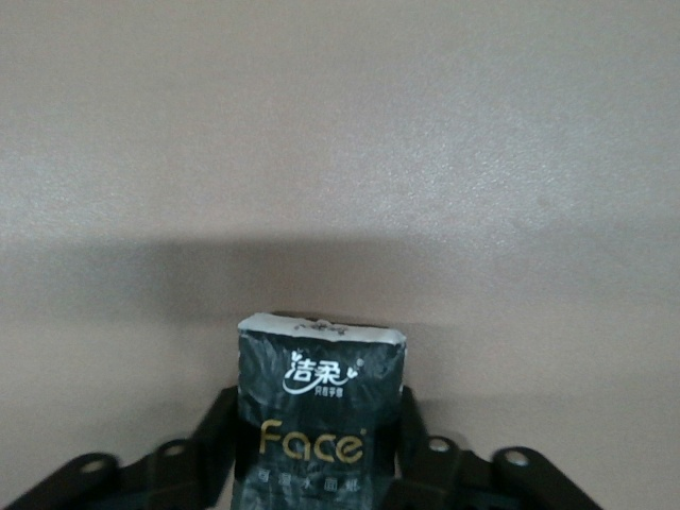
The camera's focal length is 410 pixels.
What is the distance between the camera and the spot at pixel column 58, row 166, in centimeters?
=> Approximately 14.6 cm.
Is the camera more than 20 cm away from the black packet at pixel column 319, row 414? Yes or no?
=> No.
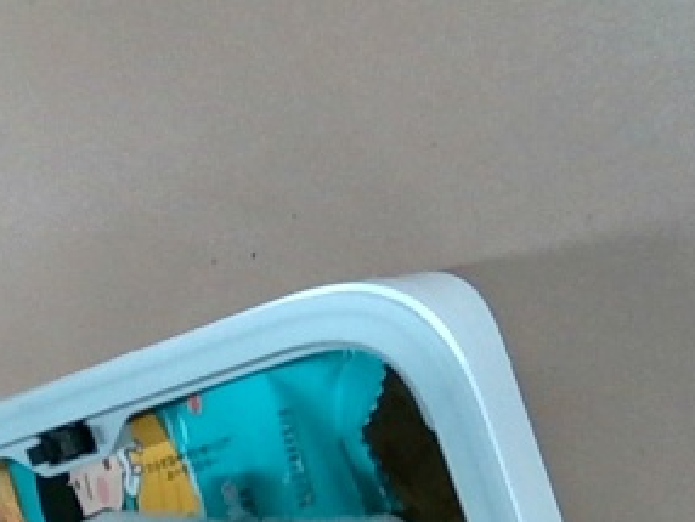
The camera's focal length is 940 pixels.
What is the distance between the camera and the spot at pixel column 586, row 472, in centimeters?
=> Approximately 26.3 cm.
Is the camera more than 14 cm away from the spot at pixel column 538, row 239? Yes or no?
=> Yes.
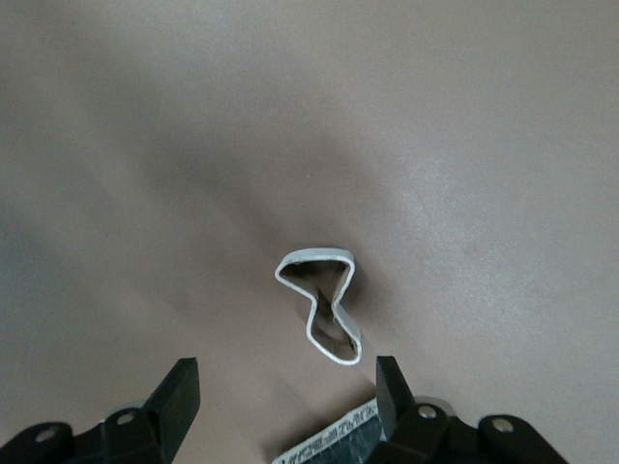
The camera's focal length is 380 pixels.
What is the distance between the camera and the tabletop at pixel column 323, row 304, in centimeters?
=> Approximately 19.8 cm.
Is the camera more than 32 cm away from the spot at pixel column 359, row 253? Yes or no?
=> No.
